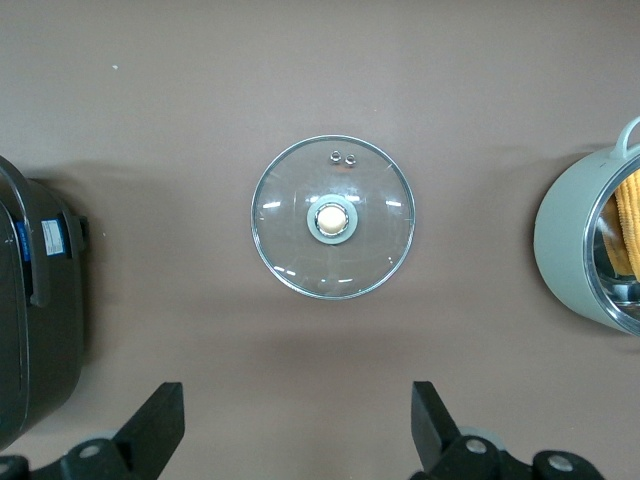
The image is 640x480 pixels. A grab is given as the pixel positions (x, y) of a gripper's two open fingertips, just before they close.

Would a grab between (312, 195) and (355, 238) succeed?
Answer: Yes

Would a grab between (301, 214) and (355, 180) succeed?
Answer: No

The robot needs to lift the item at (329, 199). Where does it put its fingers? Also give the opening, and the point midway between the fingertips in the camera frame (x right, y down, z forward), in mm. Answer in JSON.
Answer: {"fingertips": [[300, 214], [363, 223]], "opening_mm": 90, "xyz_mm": [12, -36, 556]}

